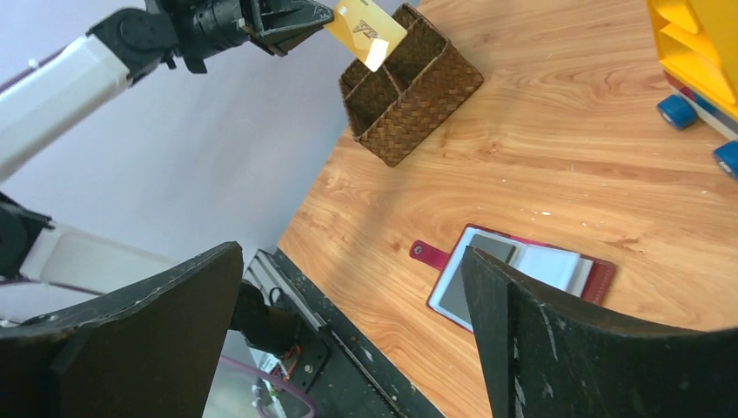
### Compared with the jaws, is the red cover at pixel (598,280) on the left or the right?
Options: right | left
right

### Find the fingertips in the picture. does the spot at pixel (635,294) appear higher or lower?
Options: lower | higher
lower

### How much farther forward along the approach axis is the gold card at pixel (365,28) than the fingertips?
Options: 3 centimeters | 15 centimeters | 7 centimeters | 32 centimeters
32 centimeters

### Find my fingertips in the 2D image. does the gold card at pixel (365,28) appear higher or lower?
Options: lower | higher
higher

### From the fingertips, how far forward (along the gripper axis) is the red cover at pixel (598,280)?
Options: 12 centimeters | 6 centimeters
6 centimeters

